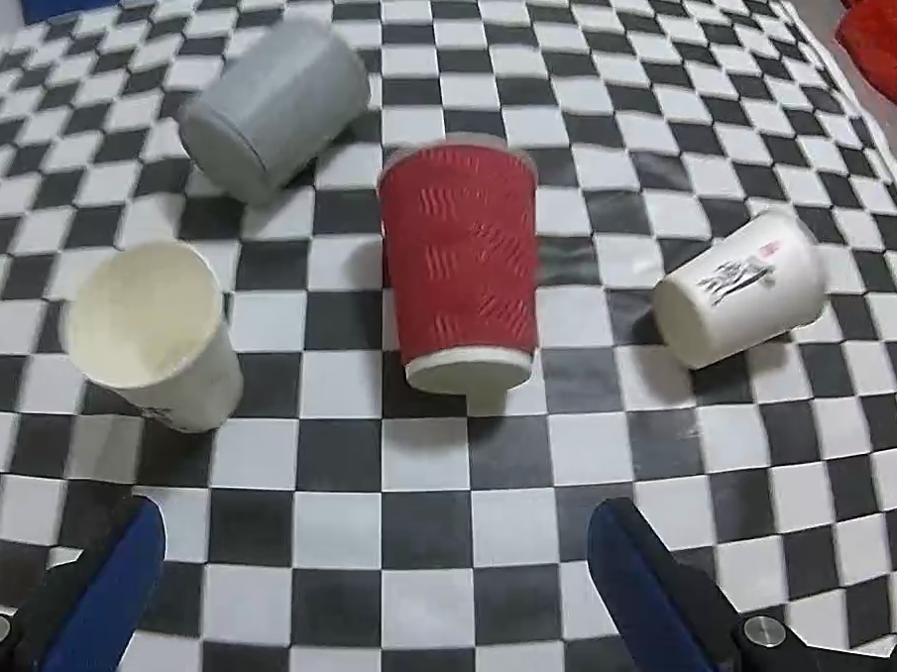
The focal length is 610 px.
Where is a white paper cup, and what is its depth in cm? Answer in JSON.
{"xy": [144, 325], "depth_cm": 26.9}
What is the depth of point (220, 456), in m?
0.31
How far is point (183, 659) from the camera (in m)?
0.26
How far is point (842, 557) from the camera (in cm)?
26.5
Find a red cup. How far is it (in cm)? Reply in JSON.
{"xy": [458, 195], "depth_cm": 28.8}
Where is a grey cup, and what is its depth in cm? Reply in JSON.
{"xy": [292, 93], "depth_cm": 34.4}
